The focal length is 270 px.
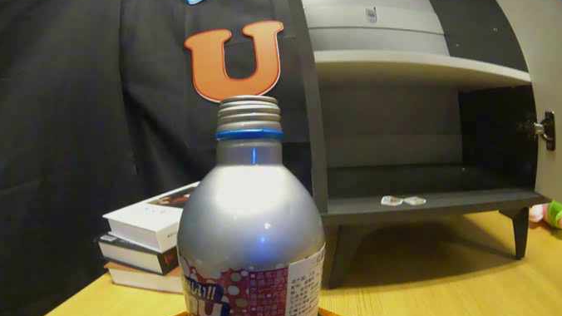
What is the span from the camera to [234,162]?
0.316 feet

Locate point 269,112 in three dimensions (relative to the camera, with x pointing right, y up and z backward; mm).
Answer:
(-4, 20, -102)

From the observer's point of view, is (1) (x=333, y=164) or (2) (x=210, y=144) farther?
(2) (x=210, y=144)

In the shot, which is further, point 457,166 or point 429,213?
point 457,166

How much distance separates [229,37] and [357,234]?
713 millimetres

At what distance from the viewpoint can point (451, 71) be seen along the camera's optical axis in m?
0.28

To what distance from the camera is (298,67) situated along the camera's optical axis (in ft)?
2.29

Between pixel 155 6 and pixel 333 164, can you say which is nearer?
pixel 333 164

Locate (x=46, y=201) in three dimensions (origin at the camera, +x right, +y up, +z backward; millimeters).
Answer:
(-592, -96, -473)

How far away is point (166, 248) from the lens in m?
0.31

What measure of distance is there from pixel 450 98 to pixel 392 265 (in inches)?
15.85

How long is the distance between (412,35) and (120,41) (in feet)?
2.98

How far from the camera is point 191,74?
0.75 meters

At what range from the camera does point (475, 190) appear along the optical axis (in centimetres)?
30.9

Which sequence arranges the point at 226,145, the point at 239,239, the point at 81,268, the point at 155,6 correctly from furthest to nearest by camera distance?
the point at 155,6, the point at 81,268, the point at 226,145, the point at 239,239

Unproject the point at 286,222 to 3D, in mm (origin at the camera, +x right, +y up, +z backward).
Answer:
(2, -24, -85)

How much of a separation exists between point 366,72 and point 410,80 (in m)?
0.11

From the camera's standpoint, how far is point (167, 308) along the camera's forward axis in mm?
269

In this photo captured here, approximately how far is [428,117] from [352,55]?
1.046 ft

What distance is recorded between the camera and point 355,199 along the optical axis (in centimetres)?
32.3

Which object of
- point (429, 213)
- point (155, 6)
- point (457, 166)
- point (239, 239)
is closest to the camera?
point (239, 239)

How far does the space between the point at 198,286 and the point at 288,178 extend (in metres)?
0.06

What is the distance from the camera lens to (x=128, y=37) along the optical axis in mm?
747
